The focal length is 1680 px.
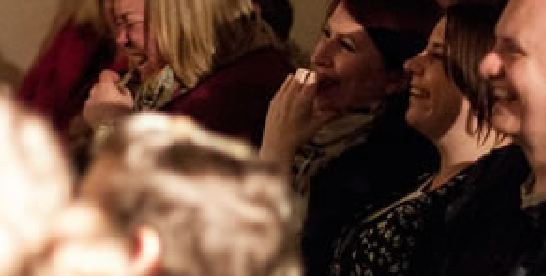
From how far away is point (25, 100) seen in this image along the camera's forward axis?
215 inches

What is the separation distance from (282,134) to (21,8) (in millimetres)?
2400

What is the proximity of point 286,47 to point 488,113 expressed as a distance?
5.03ft

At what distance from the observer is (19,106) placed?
1.38 metres

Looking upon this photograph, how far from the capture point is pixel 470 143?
10.0 ft

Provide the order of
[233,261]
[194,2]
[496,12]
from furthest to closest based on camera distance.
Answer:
[194,2]
[496,12]
[233,261]

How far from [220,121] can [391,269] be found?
99cm

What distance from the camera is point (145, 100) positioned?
408cm

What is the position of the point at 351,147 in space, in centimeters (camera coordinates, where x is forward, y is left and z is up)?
(348, -16, -2)

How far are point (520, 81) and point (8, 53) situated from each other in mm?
3389

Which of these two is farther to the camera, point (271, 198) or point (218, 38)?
point (218, 38)

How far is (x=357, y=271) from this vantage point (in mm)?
3035

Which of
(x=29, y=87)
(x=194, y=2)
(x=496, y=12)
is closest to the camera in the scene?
(x=496, y=12)

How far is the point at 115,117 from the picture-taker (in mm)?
4011

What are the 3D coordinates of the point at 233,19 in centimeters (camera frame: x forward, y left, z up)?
(408, 10, 29)

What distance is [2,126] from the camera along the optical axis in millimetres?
1326

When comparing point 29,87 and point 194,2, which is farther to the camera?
point 29,87

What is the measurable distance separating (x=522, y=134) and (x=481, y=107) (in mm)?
376

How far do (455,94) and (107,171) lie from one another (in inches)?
59.1

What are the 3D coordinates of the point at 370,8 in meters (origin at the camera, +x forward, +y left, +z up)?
(3.57, -0.21, 0.28)

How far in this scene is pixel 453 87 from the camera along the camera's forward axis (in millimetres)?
3057

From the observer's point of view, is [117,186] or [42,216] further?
[117,186]

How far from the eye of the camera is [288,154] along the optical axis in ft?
11.6
